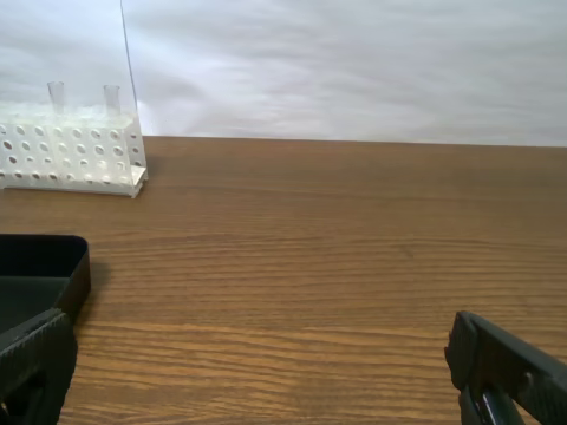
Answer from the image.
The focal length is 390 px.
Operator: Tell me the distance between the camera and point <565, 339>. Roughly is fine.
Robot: about 320 mm
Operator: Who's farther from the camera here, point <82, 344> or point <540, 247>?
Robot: point <540, 247>
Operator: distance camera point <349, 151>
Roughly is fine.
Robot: about 604 mm
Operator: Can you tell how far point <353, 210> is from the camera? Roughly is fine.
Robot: about 464 mm
